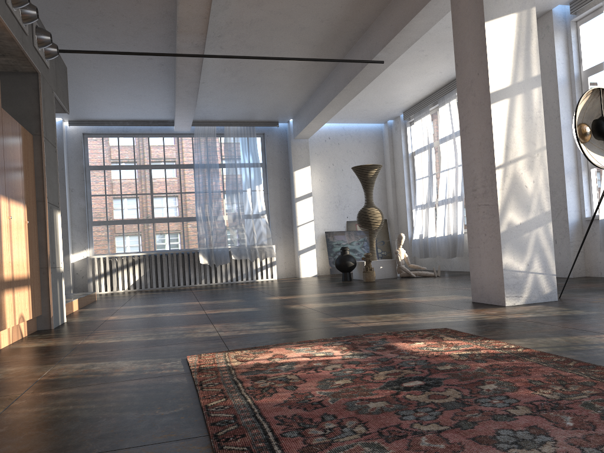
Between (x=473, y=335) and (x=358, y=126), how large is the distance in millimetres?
11246

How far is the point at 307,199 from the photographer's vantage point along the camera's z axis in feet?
43.4

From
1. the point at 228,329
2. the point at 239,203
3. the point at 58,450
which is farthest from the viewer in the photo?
the point at 239,203

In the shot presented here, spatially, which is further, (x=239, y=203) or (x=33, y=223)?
(x=239, y=203)

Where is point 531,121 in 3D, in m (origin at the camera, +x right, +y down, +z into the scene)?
(2.00, -1.12, 5.05)

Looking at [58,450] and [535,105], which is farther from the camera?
[535,105]

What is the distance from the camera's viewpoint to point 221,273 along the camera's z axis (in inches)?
497

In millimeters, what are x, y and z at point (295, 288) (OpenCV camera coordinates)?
(-508, 899, 9349)

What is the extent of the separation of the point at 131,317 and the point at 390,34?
5.03 m

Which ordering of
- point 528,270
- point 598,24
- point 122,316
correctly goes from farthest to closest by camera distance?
1. point 598,24
2. point 122,316
3. point 528,270

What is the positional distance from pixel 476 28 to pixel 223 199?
8932 mm

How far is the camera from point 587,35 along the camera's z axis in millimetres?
7552

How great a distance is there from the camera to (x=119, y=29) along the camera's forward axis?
7.43 m

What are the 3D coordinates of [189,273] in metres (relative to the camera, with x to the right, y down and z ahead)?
(-3.21, 0.86, 12.42)

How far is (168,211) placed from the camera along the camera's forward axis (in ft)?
41.4

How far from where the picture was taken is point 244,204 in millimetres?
12910

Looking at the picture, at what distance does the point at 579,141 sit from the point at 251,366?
3381mm

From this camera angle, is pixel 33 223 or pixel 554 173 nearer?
pixel 33 223

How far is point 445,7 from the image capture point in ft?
20.7

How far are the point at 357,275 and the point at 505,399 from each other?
8.76m

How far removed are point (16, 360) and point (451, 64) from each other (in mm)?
8680

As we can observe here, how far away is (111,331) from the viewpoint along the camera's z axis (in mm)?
4923

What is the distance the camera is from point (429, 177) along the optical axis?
39.9 feet
